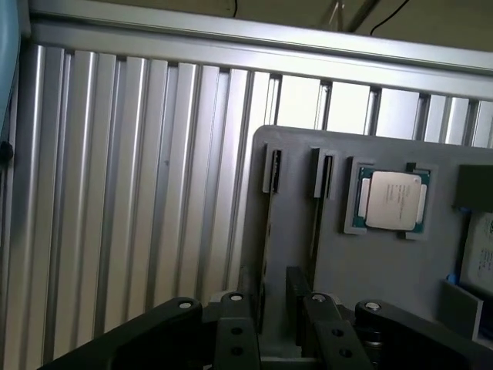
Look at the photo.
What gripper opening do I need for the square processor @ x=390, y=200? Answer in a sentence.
The width across the square processor @ x=390, y=200 works out to 5.1 centimeters.
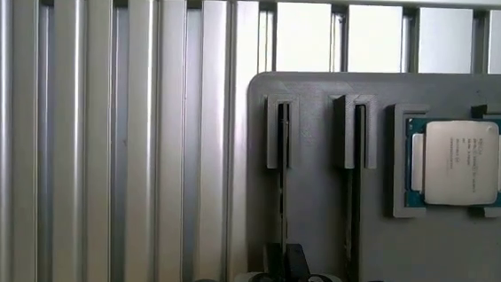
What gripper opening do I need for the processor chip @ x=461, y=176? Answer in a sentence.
The width across the processor chip @ x=461, y=176 works out to 3.8 centimeters.
